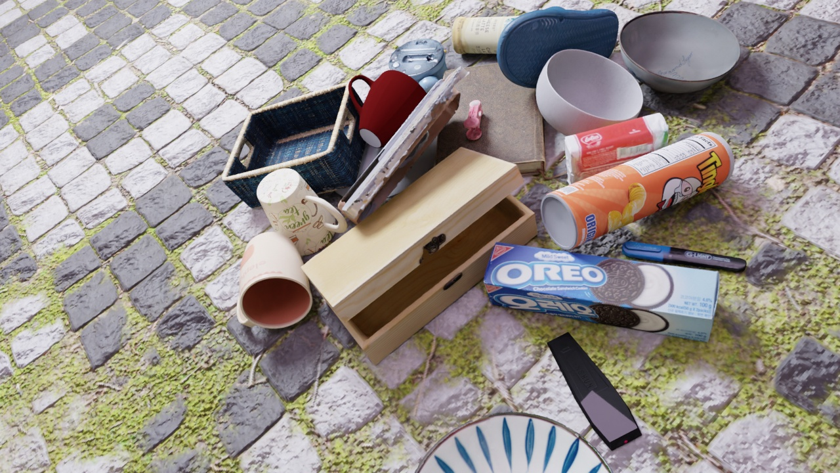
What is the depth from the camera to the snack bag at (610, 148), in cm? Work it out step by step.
Opposite edges: (565, 160), (668, 133)
True span across the line of sight: about 12.6 cm
Apparent span = sqrt((668 - 565)^2 + (160 - 133)^2) = 106 px
Focal length: about 600 px
Distance = focal length * true span / apparent span = 600 * 12.6 / 106 = 71.3 cm
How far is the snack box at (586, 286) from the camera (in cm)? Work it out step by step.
Opposite edges: (484, 274), (715, 307)
True span across the line of sight: about 24.3 cm
Apparent span = sqrt((715 - 484)^2 + (307 - 274)^2) = 233 px
Distance = focal length * true span / apparent span = 600 * 24.3 / 233 = 62.6 cm
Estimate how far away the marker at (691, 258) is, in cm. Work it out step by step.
Opposite edges: (622, 249), (746, 265)
True span across the line of sight: about 13.4 cm
Apparent span = sqrt((746 - 622)^2 + (265 - 249)^2) = 125 px
Distance = focal length * true span / apparent span = 600 * 13.4 / 125 = 64.3 cm
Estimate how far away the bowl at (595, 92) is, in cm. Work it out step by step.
Opposite edges: (535, 92), (642, 92)
True span across the line of sight: about 13.8 cm
Apparent span = 642 - 535 = 107 px
Distance = focal length * true span / apparent span = 600 * 13.8 / 107 = 77.4 cm
